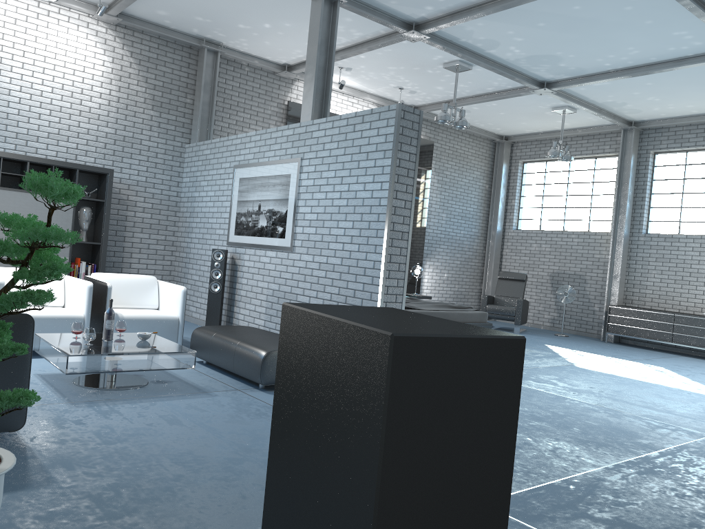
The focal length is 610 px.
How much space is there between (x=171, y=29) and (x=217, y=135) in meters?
1.57

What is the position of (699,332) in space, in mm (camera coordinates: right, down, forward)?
(5507, 1075, 9680)

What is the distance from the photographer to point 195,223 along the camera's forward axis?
27.8 ft

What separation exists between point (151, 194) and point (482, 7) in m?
5.03

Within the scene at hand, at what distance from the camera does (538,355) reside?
830 centimetres

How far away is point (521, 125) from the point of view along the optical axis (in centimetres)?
1204

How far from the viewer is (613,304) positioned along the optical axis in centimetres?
1111

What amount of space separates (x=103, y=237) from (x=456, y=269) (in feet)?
24.4

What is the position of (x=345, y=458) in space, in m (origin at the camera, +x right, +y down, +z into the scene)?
(-0.01, 0.18, 0.57)

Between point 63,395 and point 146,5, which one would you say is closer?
point 63,395

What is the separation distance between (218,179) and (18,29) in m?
2.95

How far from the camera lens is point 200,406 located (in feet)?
13.6

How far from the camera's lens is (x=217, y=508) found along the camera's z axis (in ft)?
8.42

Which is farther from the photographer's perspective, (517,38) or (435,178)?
(435,178)

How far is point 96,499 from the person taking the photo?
8.33 ft

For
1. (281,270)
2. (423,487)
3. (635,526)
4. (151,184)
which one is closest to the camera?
(423,487)

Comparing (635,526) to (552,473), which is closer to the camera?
(635,526)

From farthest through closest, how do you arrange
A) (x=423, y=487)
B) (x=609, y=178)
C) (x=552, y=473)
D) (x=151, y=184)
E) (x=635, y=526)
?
(x=609, y=178) → (x=151, y=184) → (x=552, y=473) → (x=635, y=526) → (x=423, y=487)

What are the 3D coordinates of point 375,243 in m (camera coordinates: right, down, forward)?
(0.21, -0.19, 5.55)

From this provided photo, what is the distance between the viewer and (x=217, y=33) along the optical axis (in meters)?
8.43

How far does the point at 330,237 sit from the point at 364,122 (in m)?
1.17

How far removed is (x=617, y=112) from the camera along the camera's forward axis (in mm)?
10517

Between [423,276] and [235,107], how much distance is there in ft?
16.6
